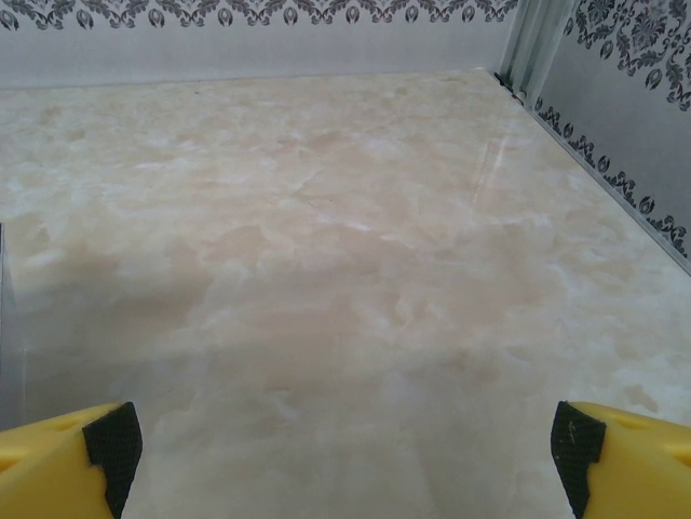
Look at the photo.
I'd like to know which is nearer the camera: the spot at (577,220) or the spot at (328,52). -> The spot at (577,220).
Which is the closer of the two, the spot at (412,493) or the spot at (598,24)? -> The spot at (412,493).
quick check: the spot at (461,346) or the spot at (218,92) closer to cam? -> The spot at (461,346).
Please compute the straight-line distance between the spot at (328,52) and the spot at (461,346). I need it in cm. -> 33.2 centimetres.
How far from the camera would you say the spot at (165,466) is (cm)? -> 16.1 centimetres.
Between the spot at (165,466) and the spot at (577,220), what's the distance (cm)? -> 27.0 centimetres.
